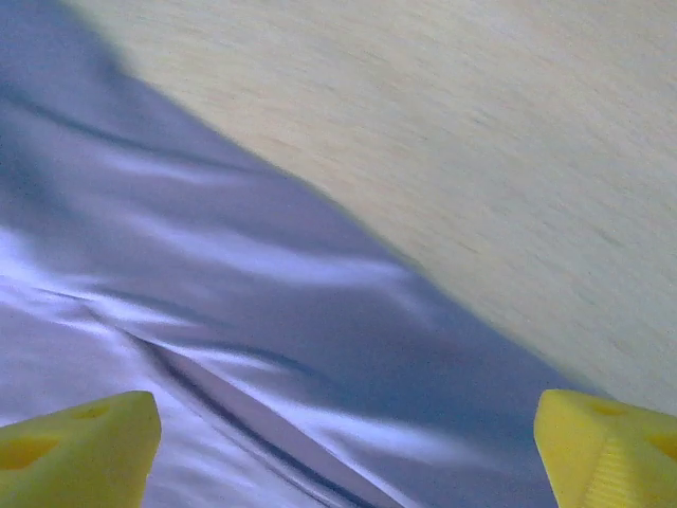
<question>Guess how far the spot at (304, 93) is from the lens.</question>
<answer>Approx. 261 mm.</answer>
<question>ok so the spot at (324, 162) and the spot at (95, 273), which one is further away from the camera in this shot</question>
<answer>The spot at (324, 162).</answer>
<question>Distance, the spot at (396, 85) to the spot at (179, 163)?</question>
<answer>Approx. 146 mm.</answer>
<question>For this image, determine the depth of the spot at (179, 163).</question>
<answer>Approx. 235 mm.</answer>
